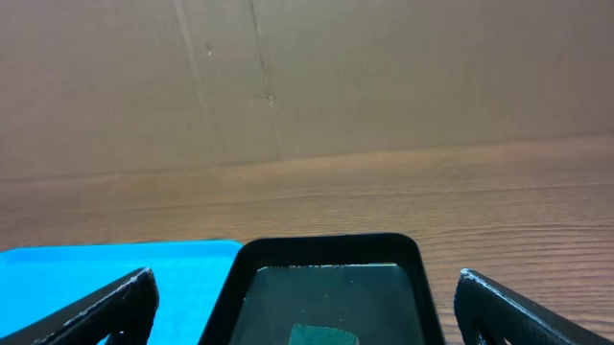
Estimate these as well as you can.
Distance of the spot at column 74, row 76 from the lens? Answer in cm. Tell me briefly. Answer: The spot at column 74, row 76 sits about 64.5 centimeters away.
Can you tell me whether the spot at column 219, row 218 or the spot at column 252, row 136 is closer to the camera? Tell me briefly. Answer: Looks like the spot at column 219, row 218.
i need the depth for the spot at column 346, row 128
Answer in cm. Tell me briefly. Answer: Close to 61.4 centimeters.
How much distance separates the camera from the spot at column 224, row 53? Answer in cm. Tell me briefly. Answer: 58.5 centimeters from the camera.
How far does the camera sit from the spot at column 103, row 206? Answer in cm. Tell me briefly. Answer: Maybe 59.2 centimeters.
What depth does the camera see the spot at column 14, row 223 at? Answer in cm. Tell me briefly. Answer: Roughly 58.1 centimeters.
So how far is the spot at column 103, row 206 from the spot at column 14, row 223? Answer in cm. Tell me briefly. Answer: About 16.3 centimeters, straight-line.
